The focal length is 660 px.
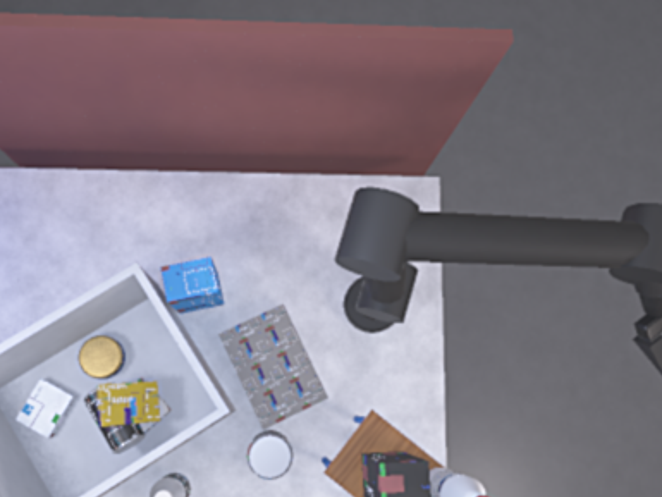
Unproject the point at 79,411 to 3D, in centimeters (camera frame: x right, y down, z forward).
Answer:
(-49.3, 32.5, 126.4)

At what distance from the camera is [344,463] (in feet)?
3.410

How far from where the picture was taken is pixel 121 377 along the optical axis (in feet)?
4.221

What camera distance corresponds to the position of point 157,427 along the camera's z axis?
1.270 meters

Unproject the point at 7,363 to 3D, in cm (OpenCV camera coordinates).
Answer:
(-57.5, 20.8, 114.7)

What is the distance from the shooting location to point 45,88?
118.7 cm

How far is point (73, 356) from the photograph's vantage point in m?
1.288

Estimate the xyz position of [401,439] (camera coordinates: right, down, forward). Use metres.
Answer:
(0.116, 0.313, 1.056)

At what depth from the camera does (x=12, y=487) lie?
1.089 m

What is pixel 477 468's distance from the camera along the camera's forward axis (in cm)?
211.3

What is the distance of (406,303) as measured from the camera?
116.0cm

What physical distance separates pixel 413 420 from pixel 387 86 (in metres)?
0.643

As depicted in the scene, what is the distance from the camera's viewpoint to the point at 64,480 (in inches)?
48.46
